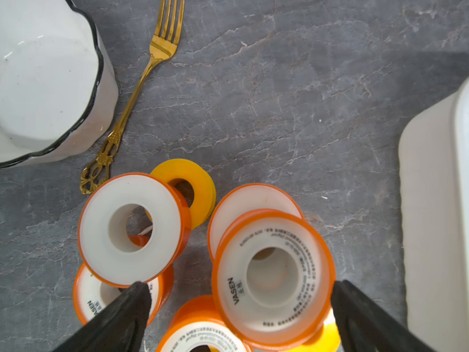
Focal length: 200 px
<question>To push the orange-flanged sealing tape spool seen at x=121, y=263 off the farther of the photo's left and right edges, which side of it do I poke, left or right?</question>
<answer>left</answer>
<question>If the gripper moved left, as seen from its wrist camera, would that carry it toward the orange-flanged sealing tape spool?</question>
<answer>yes</answer>
